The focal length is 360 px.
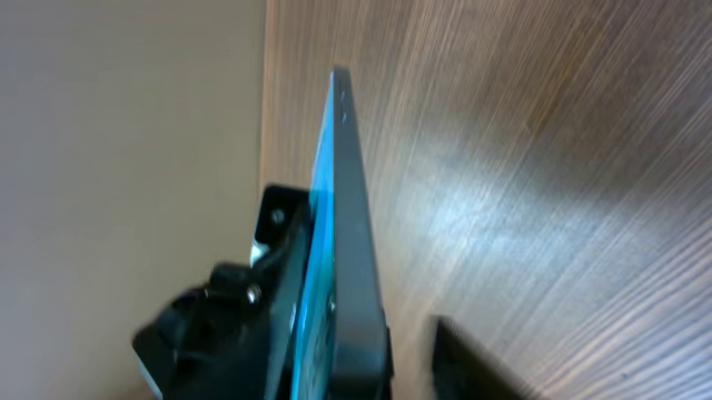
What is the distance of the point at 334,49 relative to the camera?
0.430 metres

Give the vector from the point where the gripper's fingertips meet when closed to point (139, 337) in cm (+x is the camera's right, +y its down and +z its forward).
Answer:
(-14.1, 5.7, 14.2)

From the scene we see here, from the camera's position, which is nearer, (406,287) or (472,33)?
(472,33)

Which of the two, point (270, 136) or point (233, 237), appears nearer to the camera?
point (270, 136)

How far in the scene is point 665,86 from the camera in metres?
0.234

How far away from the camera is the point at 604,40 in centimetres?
24.8

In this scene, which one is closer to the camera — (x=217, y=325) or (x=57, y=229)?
(x=217, y=325)

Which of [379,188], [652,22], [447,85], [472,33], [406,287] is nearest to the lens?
[652,22]

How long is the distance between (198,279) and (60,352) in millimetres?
230

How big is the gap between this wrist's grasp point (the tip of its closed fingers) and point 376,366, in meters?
0.036

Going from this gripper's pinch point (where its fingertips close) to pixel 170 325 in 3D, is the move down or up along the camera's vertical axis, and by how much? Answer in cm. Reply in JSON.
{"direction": "down", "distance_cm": 5.0}

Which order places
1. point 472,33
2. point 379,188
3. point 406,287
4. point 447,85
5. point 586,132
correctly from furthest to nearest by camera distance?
point 406,287
point 379,188
point 447,85
point 472,33
point 586,132

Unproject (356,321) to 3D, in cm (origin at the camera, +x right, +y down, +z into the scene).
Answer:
(0.1, 2.1, 6.3)

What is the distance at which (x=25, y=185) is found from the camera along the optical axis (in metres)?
0.407

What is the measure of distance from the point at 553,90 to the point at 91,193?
1.765 feet

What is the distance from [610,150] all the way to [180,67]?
0.477m

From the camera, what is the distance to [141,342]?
0.769 feet

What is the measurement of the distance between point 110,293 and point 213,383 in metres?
0.641

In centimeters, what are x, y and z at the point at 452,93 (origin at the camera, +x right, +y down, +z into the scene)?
(9.5, -10.0, 34.3)

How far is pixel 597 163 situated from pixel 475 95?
115 mm

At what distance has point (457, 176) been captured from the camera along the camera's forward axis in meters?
0.369

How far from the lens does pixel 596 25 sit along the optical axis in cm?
24.8

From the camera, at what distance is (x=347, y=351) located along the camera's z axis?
6.0 centimetres

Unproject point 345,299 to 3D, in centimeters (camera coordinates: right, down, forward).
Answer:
(-0.1, 1.8, 6.6)

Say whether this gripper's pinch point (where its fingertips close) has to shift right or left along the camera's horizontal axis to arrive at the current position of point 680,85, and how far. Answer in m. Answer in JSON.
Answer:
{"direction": "right", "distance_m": 0.210}

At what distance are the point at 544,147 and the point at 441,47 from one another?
13.0 centimetres

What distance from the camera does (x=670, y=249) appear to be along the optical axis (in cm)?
26.2
